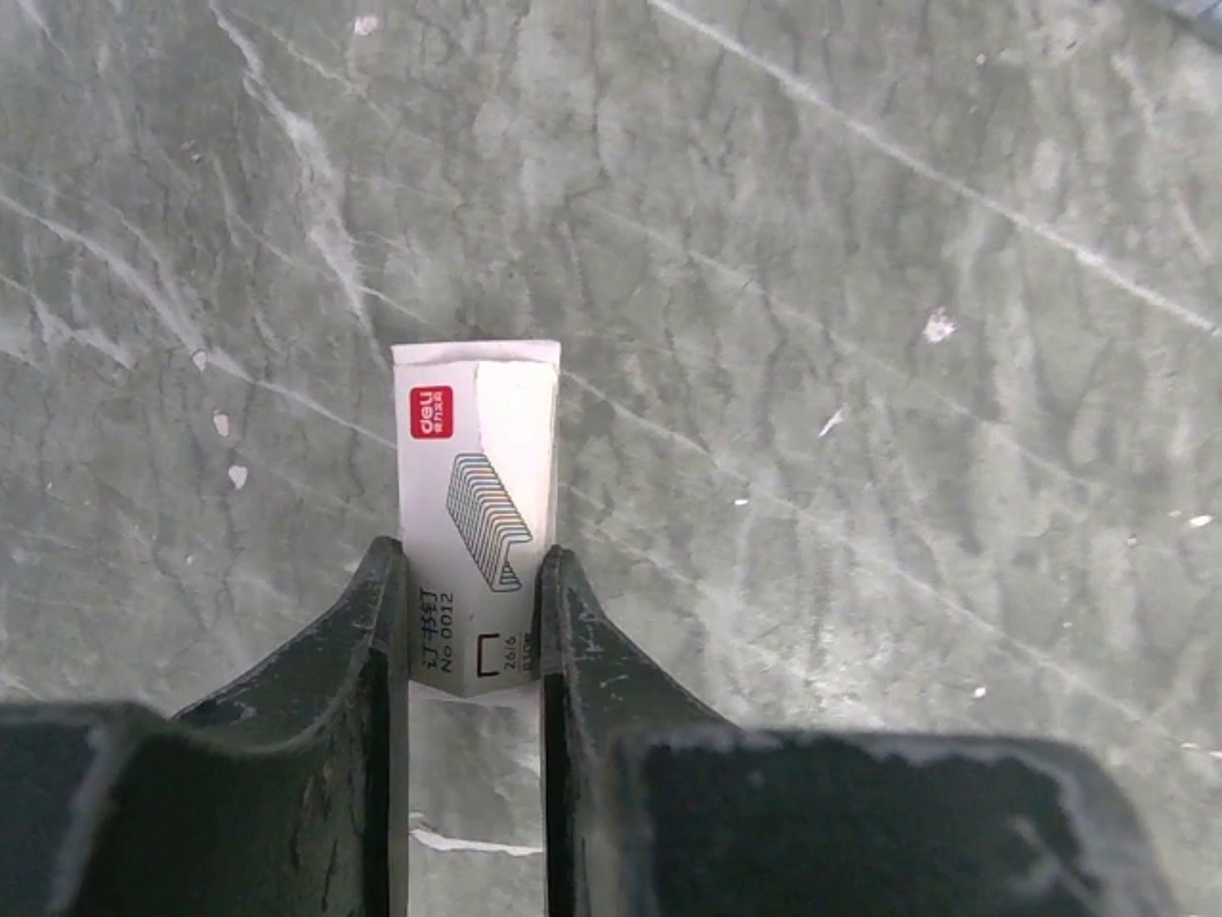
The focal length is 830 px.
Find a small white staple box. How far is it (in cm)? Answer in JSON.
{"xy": [476, 390], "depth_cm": 13.3}
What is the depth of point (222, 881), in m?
0.035
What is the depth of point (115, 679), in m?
0.165
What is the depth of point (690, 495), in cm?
16.8
